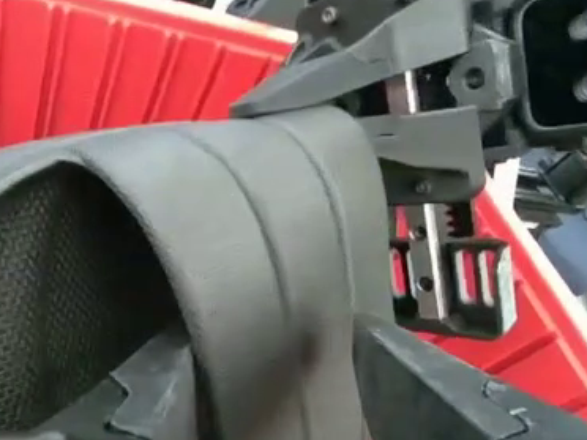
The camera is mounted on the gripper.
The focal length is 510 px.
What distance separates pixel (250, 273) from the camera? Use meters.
about 0.091 m
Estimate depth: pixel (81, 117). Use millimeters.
about 303 mm
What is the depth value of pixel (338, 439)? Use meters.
about 0.115 m
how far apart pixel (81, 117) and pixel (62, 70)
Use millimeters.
about 34 mm
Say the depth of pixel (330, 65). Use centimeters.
about 14.2 cm
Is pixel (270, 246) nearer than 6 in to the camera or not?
yes
